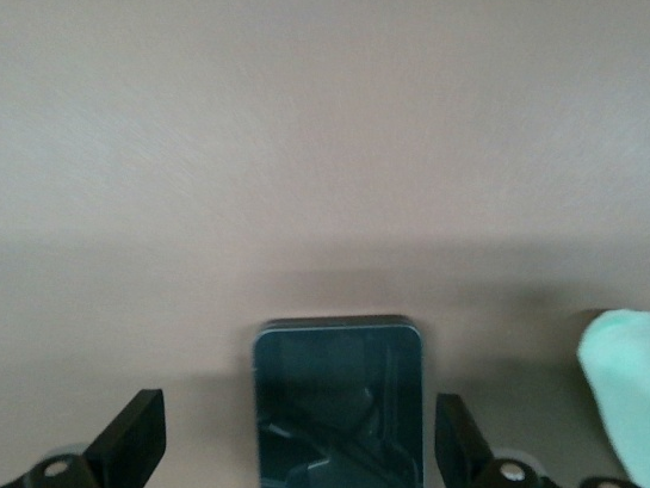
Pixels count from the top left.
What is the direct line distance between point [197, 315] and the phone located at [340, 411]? Somewhere around 0.076 m.
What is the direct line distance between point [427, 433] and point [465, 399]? Somewhere around 0.024 m.
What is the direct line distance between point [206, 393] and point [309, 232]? Somewhere around 0.087 m.
